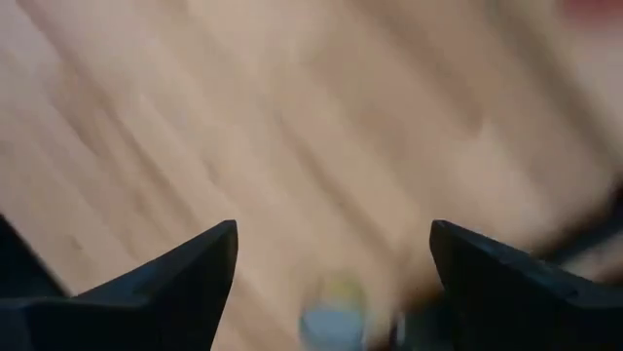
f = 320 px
**Question:** At what distance from the camera does the surface at (548, 41) appear?
(1) 18 inches (2) 9 inches
**Answer:** (2) 9 inches

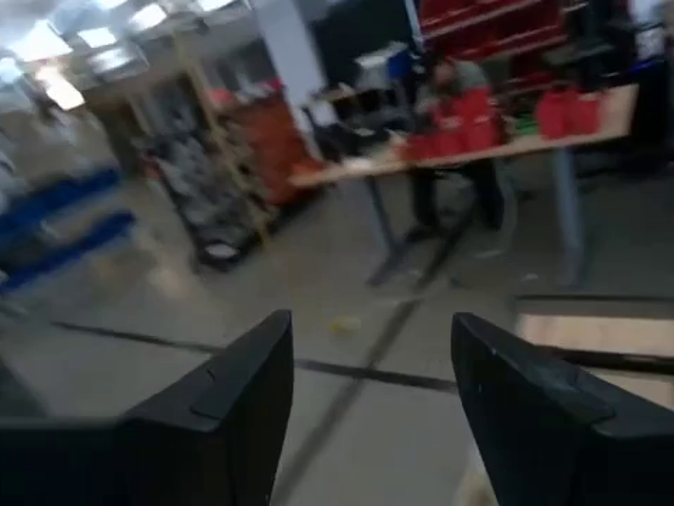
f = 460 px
**Question:** At what distance from the camera does the surface at (295, 158) appear?
(1) 196 inches (2) 79 inches (3) 124 inches
**Answer:** (1) 196 inches

